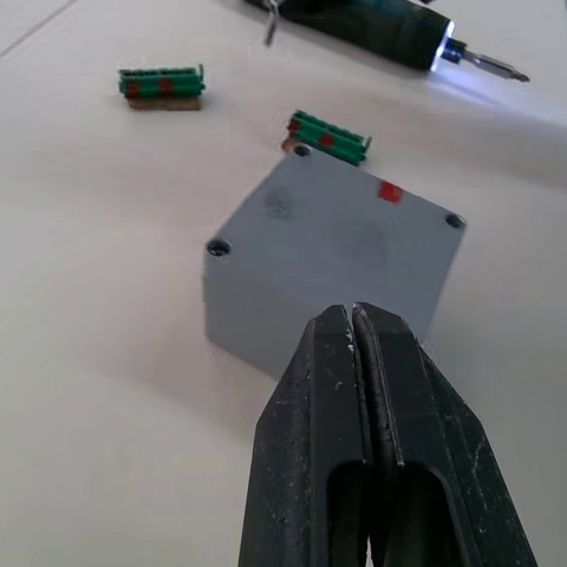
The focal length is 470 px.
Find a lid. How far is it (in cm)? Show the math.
Position in the image: (354, 226)
Edges: (243, 203), (442, 285)
Apparent span = √((442 - 243)² + (285 - 203)²) = 215 px
Real span ≈ 6.9 cm
Distance = focal length · real span / apparent span = 470 · 6.9 / 215 = 15.1 cm
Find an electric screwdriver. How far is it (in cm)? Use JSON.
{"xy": [382, 18], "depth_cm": 30.2}
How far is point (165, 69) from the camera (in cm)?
25.0
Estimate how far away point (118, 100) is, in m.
0.25
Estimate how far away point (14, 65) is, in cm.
25.3
